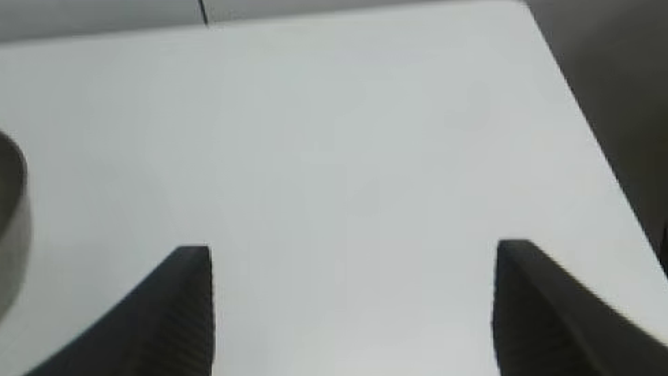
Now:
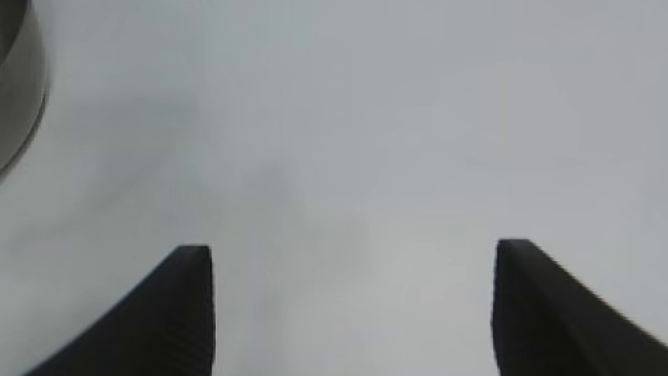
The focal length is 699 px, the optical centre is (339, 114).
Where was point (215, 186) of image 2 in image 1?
hidden
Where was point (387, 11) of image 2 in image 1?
[324, 164]
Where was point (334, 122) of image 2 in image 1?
[284, 263]
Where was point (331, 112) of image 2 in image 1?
[282, 254]
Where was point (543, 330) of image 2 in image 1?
on the gripper
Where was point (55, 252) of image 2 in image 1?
out of view
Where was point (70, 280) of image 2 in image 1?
out of view
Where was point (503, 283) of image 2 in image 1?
on the gripper
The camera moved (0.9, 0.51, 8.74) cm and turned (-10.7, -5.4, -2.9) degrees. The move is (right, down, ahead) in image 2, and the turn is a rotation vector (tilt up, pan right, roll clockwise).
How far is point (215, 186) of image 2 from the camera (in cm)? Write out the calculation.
Match in image 1: hidden, so can't triangulate
Depth ≈ 37.8 cm
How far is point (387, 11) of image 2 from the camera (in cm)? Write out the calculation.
Match in image 1: (324, 164)
Lens distortion: small
Corrected for the turn = (324, 164) rotated by (10.7, 5.4, 2.9) degrees = (391, 34)
Parallax in y = 34 − 11 = 23 px
Pixels from centre = 34 − 114 = -80 px
Depth = (focal length × move down − pixels from centre × move ahead) ÷ parallax = (699 × 0.51 − (-80) × 8.74) ÷ 23 = (356.49 − (-699.2)) ÷ 23 = 1055.69 ÷ 23 = 45.9 cm
